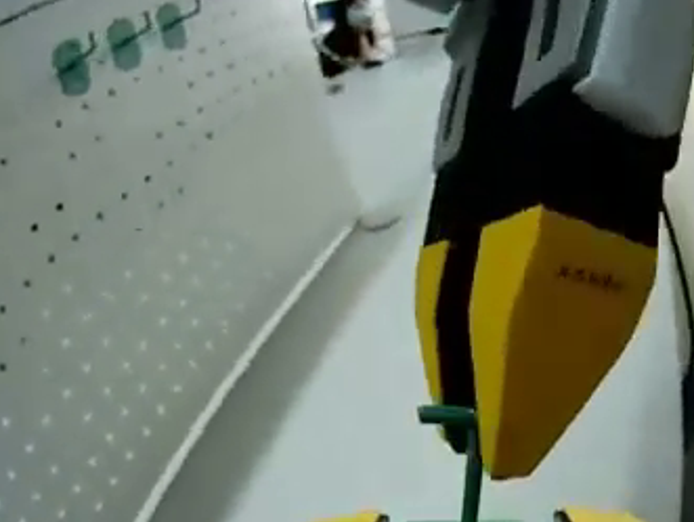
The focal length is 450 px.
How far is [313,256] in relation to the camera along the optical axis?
525 mm

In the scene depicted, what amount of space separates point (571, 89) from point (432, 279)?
0.054 m

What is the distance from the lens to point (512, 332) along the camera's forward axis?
6.3cm

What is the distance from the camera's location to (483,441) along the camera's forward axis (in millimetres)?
72

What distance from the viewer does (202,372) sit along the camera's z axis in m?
0.386

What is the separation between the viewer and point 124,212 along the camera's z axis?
319 millimetres

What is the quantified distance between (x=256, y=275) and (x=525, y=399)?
40.1 centimetres

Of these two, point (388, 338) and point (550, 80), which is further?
point (388, 338)

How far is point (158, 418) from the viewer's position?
339 millimetres

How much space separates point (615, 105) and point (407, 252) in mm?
441

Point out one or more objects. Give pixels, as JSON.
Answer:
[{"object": "white pegboard", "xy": [17, 338]}]

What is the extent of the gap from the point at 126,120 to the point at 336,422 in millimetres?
289

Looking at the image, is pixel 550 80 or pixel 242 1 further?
pixel 242 1

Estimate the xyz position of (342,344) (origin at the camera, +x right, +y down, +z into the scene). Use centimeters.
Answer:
(-0.5, 7.6, 40.6)

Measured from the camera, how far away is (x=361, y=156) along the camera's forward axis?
2.702ft

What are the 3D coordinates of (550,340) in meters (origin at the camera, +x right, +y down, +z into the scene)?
(0.031, 0.012, 0.063)

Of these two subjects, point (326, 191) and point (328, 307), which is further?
point (326, 191)

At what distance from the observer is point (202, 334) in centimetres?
38.7
